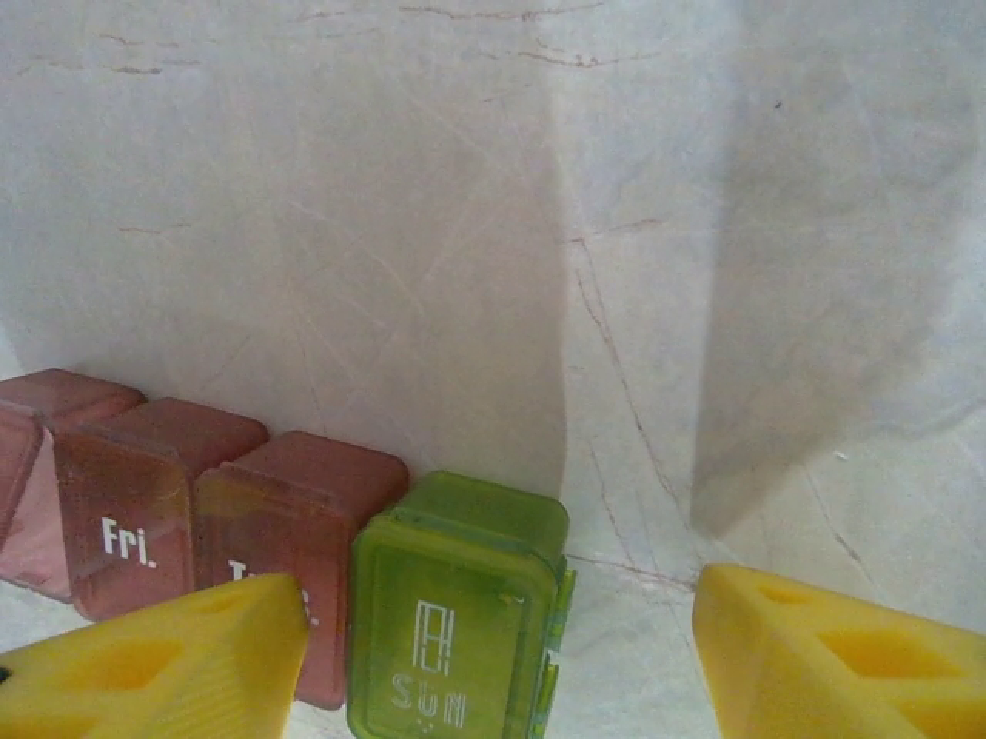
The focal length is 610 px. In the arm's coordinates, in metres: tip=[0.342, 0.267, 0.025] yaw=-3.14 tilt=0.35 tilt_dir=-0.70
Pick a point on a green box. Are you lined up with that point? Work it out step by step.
Green box: at (464, 581)
Going straight down, the gripper lands at: (495, 599)
Gap right in the picture ≈ -0.001 m
Gap up in the picture ≈ 0.010 m
Picture right, in the arm's axes = (cos(yaw), sin(yaw)) = (cos(-3.14), sin(-3.14)) = (-1.000, -0.002)
Picture up, in the arm's axes = (-sin(yaw), cos(yaw)) = (0.002, -1.000)
Move = gap right * picture right + gap up * picture up = -0.001 * (-1.000, -0.002) + 0.010 * (0.002, -1.000) = (0.001, -0.010) m
New position = tip + move = (0.342, 0.267) + (0.001, -0.010) = (0.343, 0.257) m
Distance to move = sqrt(0.001^2 + (-0.010)^2) = 0.010 m
Lined up (within 0.02 m)? 0.010 < 0.02, so yes
